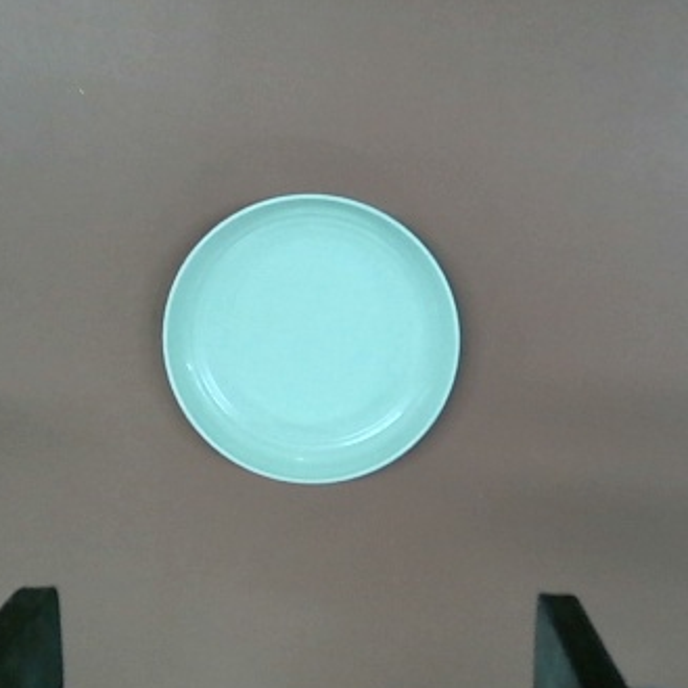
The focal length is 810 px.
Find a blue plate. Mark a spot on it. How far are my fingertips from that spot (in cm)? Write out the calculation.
Where the fingertips would meet: pixel (305, 611), depth ~ 16.4 cm
Blue plate: pixel (308, 323), depth ~ 55.9 cm
Forward = object depth - fingertip depth = 55.9 - 16.4 = 39.5 cm
Right of the fingertips ~ -2.4 cm
Down from the fingertips ~ -5.6 cm
Straight-line distance = sqrt(forward**2 + right**2 + down**2) = sqrt(39.5**2 + (-2.4)**2 + (-5.6)**2) = 40.0 cm
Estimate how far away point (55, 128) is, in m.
0.541
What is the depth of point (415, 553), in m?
0.594
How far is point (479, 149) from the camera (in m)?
0.542
